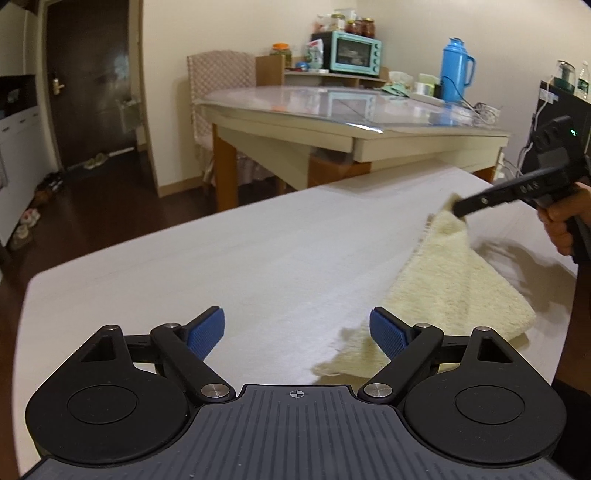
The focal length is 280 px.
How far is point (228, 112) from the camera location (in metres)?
0.500

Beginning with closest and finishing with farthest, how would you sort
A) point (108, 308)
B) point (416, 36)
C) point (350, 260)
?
1. point (108, 308)
2. point (350, 260)
3. point (416, 36)

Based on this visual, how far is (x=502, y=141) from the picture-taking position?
0.796 meters

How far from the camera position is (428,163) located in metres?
0.534

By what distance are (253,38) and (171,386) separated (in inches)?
75.23

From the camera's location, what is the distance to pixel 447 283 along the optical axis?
218 millimetres

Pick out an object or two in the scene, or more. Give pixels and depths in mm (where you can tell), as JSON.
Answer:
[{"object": "blue flask", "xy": [456, 70], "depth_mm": 858}, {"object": "white table", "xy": [221, 266], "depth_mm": 253}, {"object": "glass-topped table", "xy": [332, 107]}, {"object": "teal oven", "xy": [356, 55], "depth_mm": 1564}, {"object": "chair", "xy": [218, 77], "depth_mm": 1354}, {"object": "cream towel", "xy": [454, 288], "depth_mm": 212}]

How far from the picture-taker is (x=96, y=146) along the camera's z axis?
2279 mm

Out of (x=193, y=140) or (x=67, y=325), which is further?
(x=193, y=140)

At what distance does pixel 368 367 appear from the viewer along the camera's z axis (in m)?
0.163

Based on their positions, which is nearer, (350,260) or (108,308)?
(108,308)

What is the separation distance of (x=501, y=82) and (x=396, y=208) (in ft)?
4.607

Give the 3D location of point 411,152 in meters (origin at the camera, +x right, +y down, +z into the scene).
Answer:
(0.222, -0.176, 0.483)

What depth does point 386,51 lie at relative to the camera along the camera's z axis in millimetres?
1540

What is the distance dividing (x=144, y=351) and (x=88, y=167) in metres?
3.130

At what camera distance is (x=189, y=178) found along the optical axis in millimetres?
1736

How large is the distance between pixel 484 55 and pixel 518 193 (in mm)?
1454

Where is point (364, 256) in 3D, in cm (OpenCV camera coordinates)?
(6.8, 1.3, 27.3)
